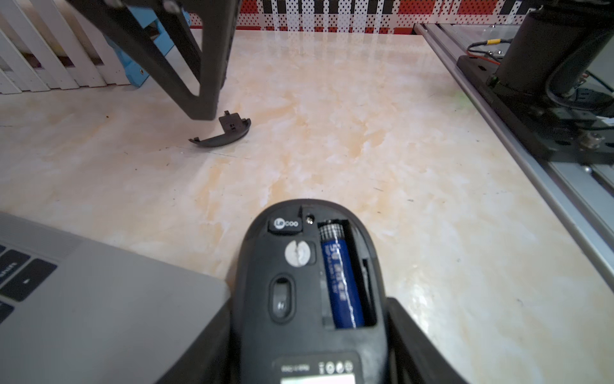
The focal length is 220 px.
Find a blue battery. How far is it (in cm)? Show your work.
Position in the image: (342, 282)
Opposite edges: (326, 278), (353, 273)
Span in pixels = sqrt((353 - 326)^2 + (278 - 273)^2) = 27 px
Physical span: about 1.0 cm
Distance from the camera = focal length * physical span / span in pixels = 220 * 1.0 / 27 = 8.1 cm
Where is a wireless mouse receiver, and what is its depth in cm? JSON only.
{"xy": [287, 224], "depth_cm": 9.1}
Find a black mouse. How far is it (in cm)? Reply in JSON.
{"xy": [282, 338], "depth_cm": 6.9}
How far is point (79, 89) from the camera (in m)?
0.258
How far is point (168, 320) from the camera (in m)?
0.091
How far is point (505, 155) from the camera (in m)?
0.173
